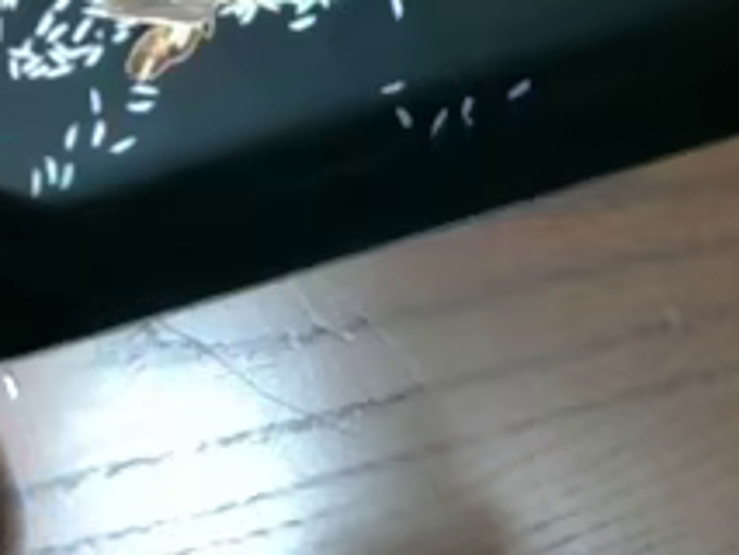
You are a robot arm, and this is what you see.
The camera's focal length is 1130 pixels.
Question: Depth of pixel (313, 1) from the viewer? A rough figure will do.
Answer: around 254 millimeters

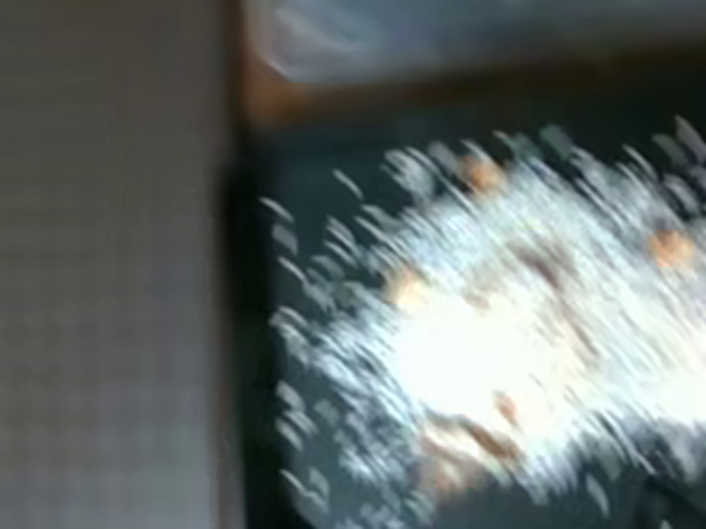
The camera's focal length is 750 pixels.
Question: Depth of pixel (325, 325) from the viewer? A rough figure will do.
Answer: around 298 millimeters

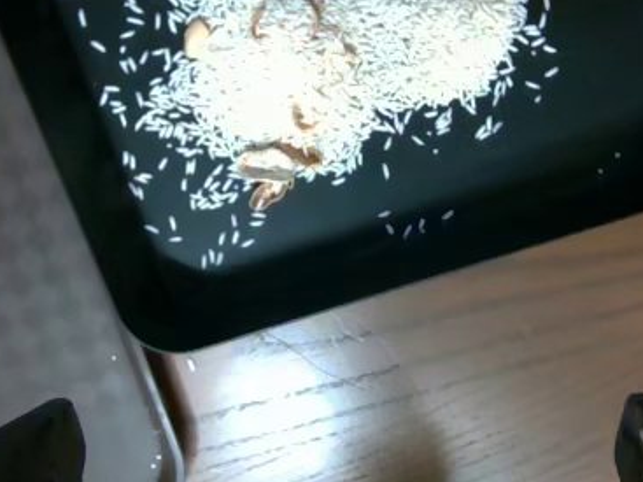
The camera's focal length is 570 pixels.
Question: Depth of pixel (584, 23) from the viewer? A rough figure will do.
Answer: around 244 millimeters

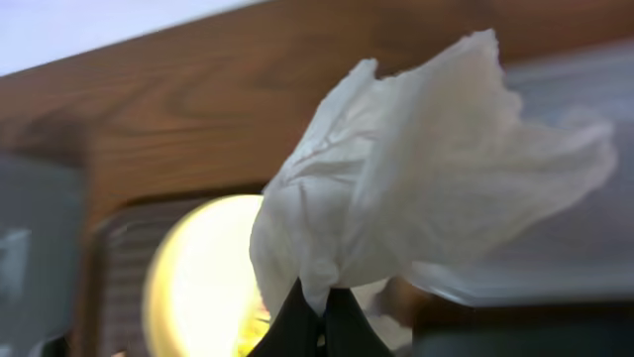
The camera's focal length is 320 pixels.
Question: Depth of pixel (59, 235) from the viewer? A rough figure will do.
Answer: around 322 millimeters

